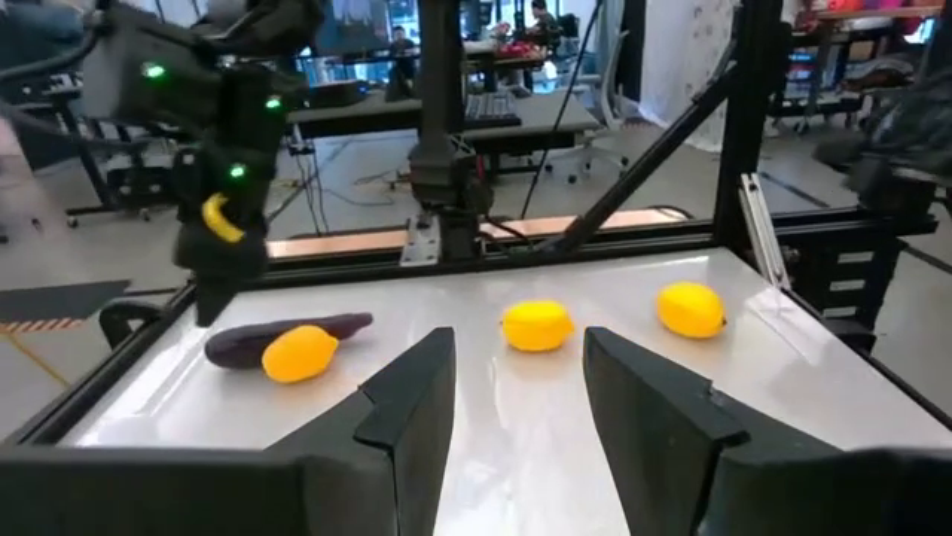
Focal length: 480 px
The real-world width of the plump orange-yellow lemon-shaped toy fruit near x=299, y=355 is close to 2.7 inches.
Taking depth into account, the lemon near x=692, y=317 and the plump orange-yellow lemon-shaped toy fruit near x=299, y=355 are 14.9 inches apart.
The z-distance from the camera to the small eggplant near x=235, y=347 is 19.0 inches.
